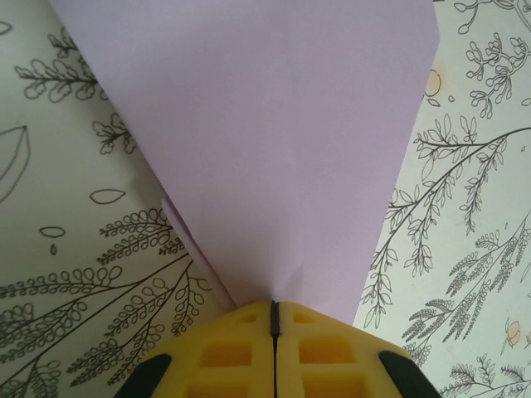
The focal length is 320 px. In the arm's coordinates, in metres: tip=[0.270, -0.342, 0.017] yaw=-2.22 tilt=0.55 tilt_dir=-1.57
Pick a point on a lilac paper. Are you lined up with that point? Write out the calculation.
Lilac paper: at (268, 111)
Going straight down, the gripper lands at: (271, 314)
Error right in the image ≈ -0.001 m
Error up in the image ≈ 0.058 m
Image right, in the arm's axes = (cos(yaw), sin(yaw)) = (cos(-2.22), sin(-2.22)) = (-0.605, -0.797)
Image up, in the arm's axes = (-sin(yaw), cos(yaw)) = (0.797, -0.605)
Move = error right · image right + error up · image up = -0.001 · (-0.605, -0.797) + 0.058 · (0.797, -0.605) = (0.047, -0.034) m
Target = tip + move = (0.270, -0.342) + (0.047, -0.034) = (0.317, -0.376) m
Distance to move = √(0.047² + (-0.034)²) = 0.058 m
Lined up (within 0.02 m)? 0.058 ≥ 0.02, so no
